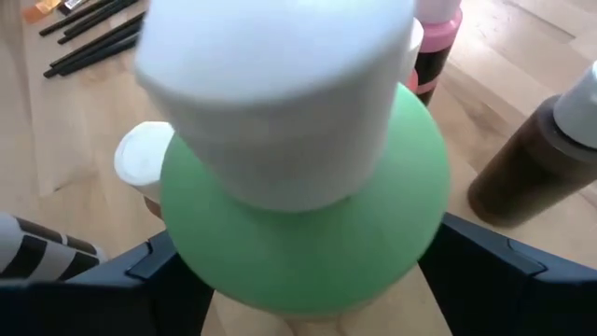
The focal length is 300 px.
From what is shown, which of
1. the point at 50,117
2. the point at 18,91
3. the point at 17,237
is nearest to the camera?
the point at 17,237

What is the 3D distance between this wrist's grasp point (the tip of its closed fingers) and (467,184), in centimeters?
12.1

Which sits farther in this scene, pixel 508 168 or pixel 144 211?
pixel 144 211

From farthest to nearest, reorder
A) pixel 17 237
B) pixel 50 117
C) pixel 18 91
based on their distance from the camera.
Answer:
pixel 18 91, pixel 50 117, pixel 17 237

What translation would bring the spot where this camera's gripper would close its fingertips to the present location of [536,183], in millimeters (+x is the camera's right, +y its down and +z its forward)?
(91, -11, 18)

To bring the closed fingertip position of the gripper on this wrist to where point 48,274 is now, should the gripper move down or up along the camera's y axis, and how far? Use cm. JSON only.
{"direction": "down", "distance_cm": 3.5}

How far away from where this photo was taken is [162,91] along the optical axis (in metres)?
0.033

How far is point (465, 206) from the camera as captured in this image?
17.8 cm

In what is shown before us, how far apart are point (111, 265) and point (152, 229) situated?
0.143m

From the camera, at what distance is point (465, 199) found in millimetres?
181

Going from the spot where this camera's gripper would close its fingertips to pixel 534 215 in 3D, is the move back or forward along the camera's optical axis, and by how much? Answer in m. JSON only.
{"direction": "forward", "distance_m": 0.041}

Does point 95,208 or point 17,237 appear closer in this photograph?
point 17,237

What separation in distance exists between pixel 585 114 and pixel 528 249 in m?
0.064

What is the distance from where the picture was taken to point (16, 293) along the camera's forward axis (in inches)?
1.36

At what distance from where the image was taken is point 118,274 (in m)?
0.059

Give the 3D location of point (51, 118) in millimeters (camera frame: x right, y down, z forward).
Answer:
(-207, -40, 254)

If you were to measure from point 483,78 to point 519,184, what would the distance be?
119 mm

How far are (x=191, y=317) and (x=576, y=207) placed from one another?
0.684ft

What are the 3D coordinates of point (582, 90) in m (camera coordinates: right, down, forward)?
(0.096, -0.025, 0.101)

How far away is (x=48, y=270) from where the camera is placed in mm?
146

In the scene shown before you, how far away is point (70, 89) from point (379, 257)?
0.317 meters

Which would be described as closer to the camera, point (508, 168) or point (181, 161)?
point (181, 161)

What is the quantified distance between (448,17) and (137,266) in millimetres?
160

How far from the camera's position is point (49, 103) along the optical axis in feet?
0.864

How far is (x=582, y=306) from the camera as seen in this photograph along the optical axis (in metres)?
0.049

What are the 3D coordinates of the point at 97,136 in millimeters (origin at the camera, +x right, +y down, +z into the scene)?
(-158, -22, 239)

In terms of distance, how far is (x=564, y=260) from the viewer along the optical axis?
65mm
